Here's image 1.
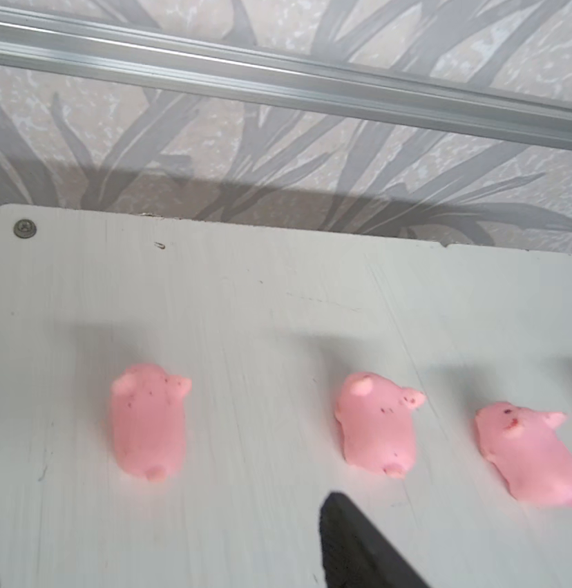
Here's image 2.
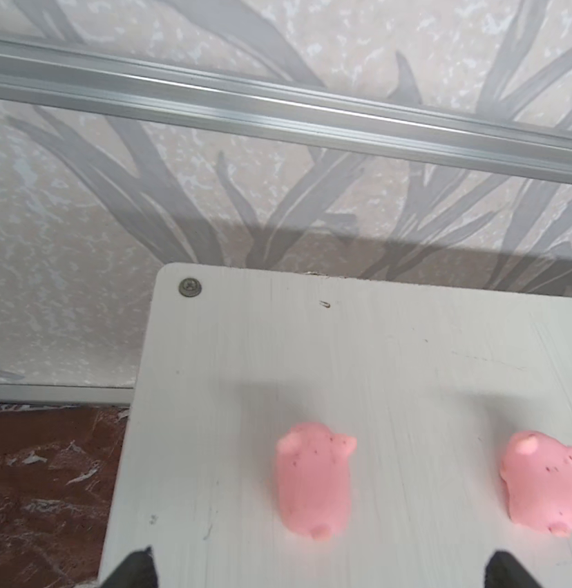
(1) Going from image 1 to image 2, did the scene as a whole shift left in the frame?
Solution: no
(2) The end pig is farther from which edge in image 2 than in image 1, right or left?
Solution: left
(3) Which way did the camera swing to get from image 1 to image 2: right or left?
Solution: left
